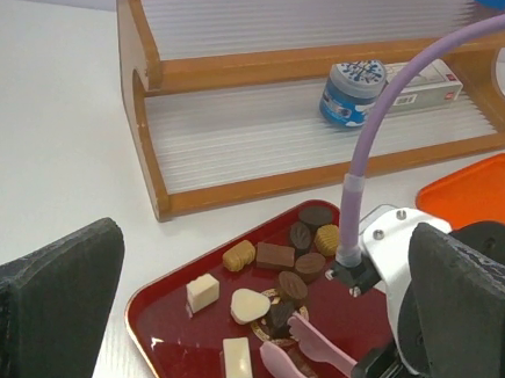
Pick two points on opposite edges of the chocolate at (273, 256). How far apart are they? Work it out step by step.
True size ≈ 3.6 cm
Opposite edges: (255, 254), (293, 259)
Size in pixels = √((293 - 255)² + (259 - 254)²) = 38 px
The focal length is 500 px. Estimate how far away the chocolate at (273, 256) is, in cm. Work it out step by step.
Depth = focal length · true size / size in pixels = 500 · 3.6 / 38 = 47.4 cm
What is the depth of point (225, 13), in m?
0.490
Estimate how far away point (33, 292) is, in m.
0.097
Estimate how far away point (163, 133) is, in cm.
56.7
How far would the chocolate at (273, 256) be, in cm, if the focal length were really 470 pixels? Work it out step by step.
Depth = focal length · true size / size in pixels = 470 · 3.6 / 38 = 44.5 cm
